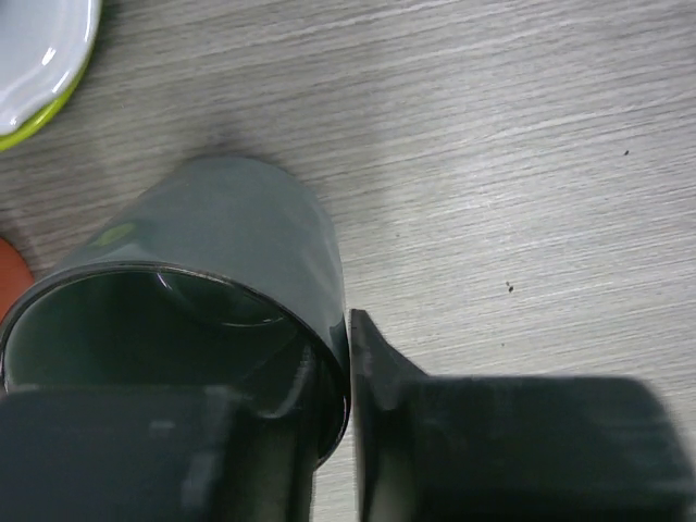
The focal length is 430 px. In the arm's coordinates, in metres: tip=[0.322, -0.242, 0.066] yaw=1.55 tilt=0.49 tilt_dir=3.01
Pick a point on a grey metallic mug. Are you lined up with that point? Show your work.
Grey metallic mug: at (146, 298)
Going straight down, the gripper lands at: (339, 315)
Offset right in the picture ≈ -0.071 m
Offset up in the picture ≈ 0.002 m
Picture right, in the arm's axes = (cos(yaw), sin(yaw)) = (cos(1.55), sin(1.55)) = (0.021, 1.000)
Picture up, in the arm's axes = (-sin(yaw), cos(yaw)) = (-1.000, 0.021)
Move = offset right × picture right + offset up × picture up = -0.071 × (0.021, 1.000) + 0.002 × (-1.000, 0.021) = (-0.003, -0.071) m
Target = tip + move = (0.322, -0.242) + (-0.003, -0.071) = (0.319, -0.313) m
Distance to move = √((-0.003)² + (-0.071)²) = 0.071 m
Lined up (within 0.02 m)? 0.071 ≥ 0.02, so no
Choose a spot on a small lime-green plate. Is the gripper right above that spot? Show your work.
Small lime-green plate: at (29, 127)
Going straight down, the gripper lands at: (339, 315)
Offset right in the picture ≈ -0.105 m
Offset up in the picture ≈ 0.061 m
Picture right, in the arm's axes = (cos(yaw), sin(yaw)) = (cos(1.55), sin(1.55)) = (0.021, 1.000)
Picture up, in the arm's axes = (-sin(yaw), cos(yaw)) = (-1.000, 0.021)
Move = offset right × picture right + offset up × picture up = -0.105 × (0.021, 1.000) + 0.061 × (-1.000, 0.021) = (-0.063, -0.104) m
Target = tip + move = (0.322, -0.242) + (-0.063, -0.104) = (0.259, -0.346) m
Distance to move = √((-0.063)² + (-0.104)²) = 0.122 m
Lined up (within 0.02 m)? 0.122 ≥ 0.02, so no
